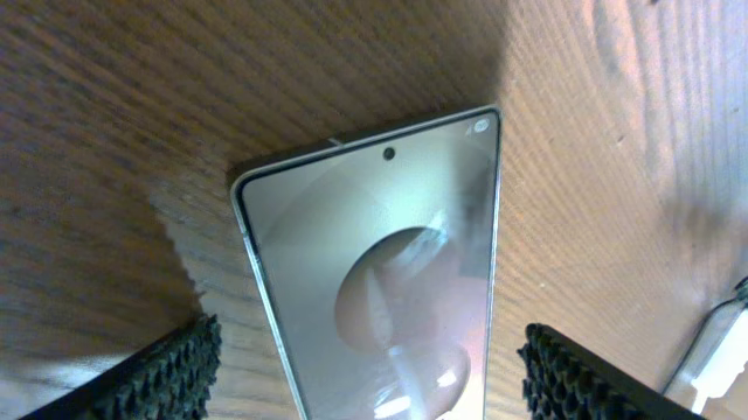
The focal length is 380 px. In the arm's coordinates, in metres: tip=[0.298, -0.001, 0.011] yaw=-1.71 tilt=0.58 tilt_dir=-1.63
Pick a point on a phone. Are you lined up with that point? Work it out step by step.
Phone: pixel (367, 214)
Where the gripper would land: (340, 307)
Offset right in the image ~ 0.008 m
Offset up in the image ~ 0.027 m
Image right, in the arm's axes = (cos(yaw), sin(yaw)) = (cos(-1.71), sin(-1.71)) = (-0.139, -0.990)
Image up, in the arm's axes = (-sin(yaw), cos(yaw)) = (0.990, -0.139)
Move = offset right * image right + offset up * image up = 0.008 * (-0.139, -0.990) + 0.027 * (0.990, -0.139) = (0.026, -0.012) m
Target = tip + move = (0.298, -0.001) + (0.026, -0.012) = (0.324, -0.013) m
Distance to move = sqrt(0.026**2 + (-0.012)**2) = 0.029 m
Lined up (within 0.02 m)? 0.029 >= 0.02, so no
